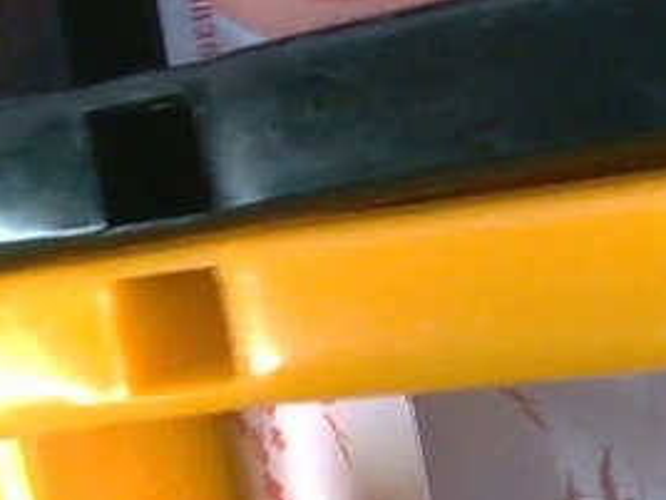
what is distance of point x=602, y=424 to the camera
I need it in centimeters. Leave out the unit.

11.8

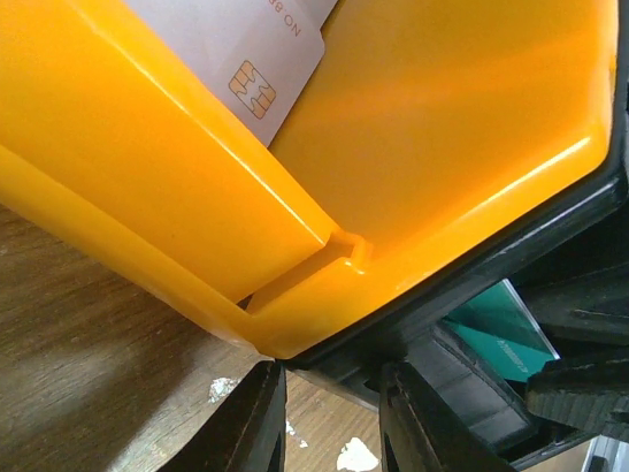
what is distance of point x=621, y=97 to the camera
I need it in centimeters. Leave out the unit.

6.9

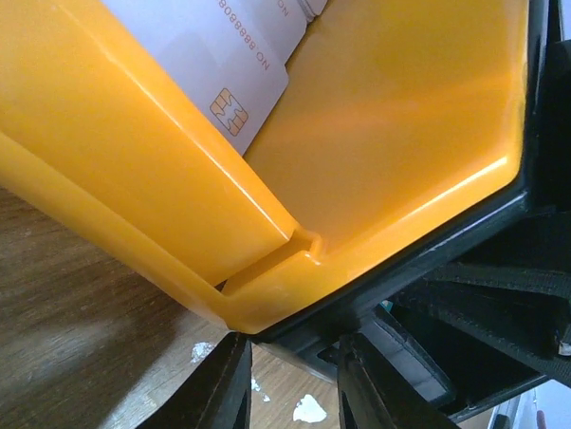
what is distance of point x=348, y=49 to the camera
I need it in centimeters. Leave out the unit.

11.2

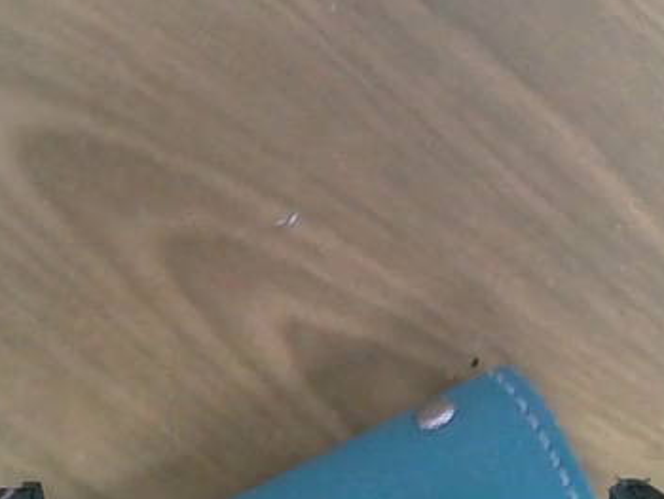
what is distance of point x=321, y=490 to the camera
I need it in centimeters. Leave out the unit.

11.8

